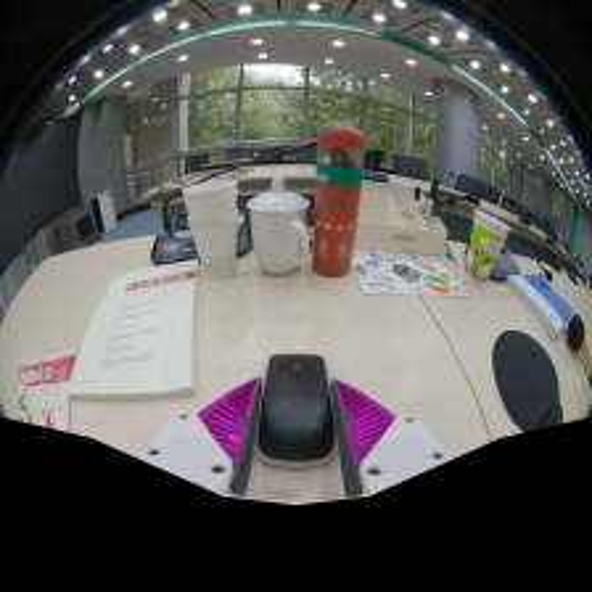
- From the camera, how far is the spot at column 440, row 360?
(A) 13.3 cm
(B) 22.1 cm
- (B) 22.1 cm
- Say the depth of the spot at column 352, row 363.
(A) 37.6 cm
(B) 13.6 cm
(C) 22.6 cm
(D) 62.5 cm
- (C) 22.6 cm
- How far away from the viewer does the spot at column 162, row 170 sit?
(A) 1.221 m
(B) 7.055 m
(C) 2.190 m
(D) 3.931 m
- (D) 3.931 m
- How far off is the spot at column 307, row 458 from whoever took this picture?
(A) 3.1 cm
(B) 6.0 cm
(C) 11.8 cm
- (C) 11.8 cm
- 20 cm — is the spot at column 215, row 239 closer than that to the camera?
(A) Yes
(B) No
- (B) No
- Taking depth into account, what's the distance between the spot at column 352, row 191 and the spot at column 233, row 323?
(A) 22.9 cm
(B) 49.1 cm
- (A) 22.9 cm
